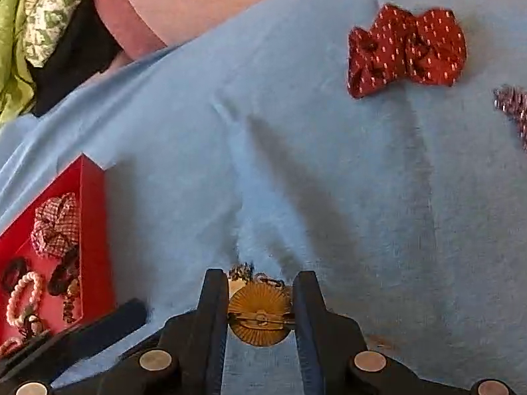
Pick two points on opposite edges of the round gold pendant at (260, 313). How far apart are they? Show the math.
Real size ≈ 2.3 cm
Edge pixels: (260, 272), (260, 347)
Size in pixels = 347 - 272 = 75 px
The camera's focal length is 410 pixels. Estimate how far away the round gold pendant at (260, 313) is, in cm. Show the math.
Depth = focal length × real size / size in pixels = 410 × 2.3 / 75 = 12.6 cm
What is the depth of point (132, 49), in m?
0.650
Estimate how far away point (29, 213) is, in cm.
46.7
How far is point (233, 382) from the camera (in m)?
0.213
